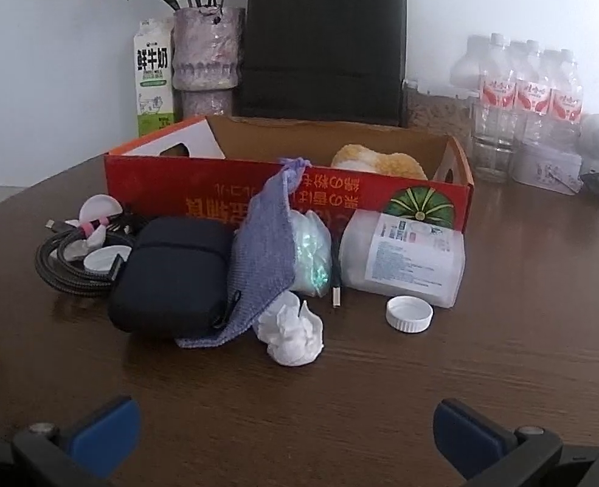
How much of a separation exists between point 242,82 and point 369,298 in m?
0.559

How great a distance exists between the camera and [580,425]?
0.201 meters

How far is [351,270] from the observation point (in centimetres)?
30.3

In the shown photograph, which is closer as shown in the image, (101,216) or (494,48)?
(101,216)

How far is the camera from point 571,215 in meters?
0.520

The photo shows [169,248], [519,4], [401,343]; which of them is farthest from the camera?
[519,4]

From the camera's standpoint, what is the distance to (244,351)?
0.258 metres

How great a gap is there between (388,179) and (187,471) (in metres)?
0.252

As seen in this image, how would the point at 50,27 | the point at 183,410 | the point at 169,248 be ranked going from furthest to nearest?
the point at 50,27 > the point at 169,248 > the point at 183,410

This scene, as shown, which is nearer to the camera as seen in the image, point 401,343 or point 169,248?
point 401,343

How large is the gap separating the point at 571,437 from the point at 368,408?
116mm

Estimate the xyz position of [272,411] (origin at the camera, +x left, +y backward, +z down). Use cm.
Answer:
(1.4, -21.6, 8.4)

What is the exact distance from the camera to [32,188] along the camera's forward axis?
561 millimetres

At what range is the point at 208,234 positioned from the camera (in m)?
0.329

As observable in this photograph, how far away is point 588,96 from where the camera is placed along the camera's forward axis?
25.68 inches

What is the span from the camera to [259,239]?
10.83 inches

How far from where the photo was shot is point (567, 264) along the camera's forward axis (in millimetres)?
383

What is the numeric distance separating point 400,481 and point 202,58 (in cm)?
70.5

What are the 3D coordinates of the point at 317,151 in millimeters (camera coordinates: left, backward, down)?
(-23, -580, -120)

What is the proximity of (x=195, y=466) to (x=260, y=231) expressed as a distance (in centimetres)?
14.6

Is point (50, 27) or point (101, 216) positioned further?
point (50, 27)

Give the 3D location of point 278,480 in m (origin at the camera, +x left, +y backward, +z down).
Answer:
(0.009, -0.178, 0.103)

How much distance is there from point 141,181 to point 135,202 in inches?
0.91
